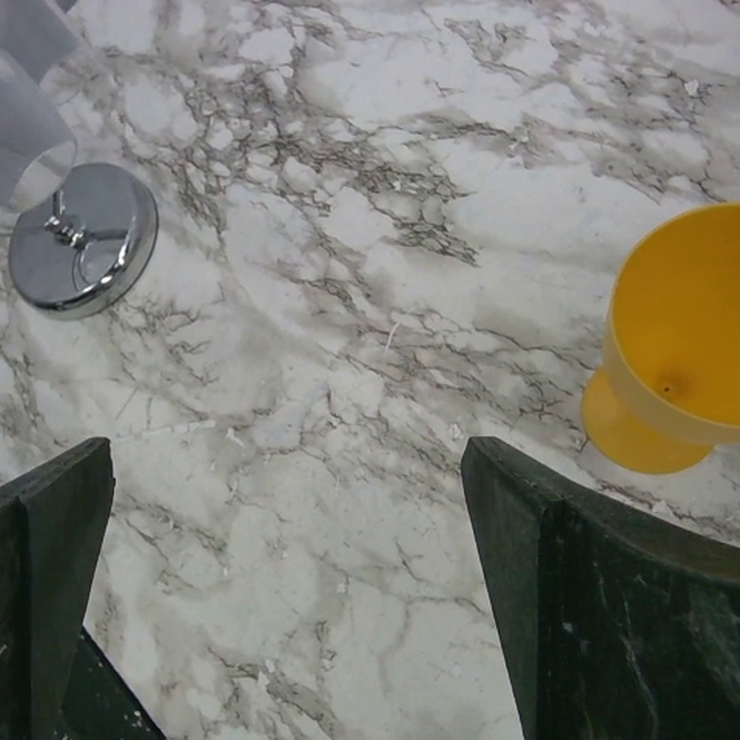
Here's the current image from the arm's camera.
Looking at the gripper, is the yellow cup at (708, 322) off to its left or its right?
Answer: Confirmed: right.
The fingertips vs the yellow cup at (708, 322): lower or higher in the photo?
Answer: The fingertips are lower in the photo.
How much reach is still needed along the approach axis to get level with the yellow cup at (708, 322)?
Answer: Approx. 9.2cm.
